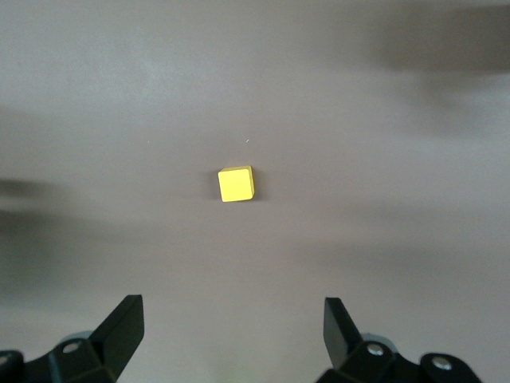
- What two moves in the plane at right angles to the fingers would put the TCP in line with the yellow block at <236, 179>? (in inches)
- left 0.7 inches / up 1.6 inches
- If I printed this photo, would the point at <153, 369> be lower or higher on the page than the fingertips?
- lower
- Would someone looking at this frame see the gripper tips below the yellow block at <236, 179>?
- yes
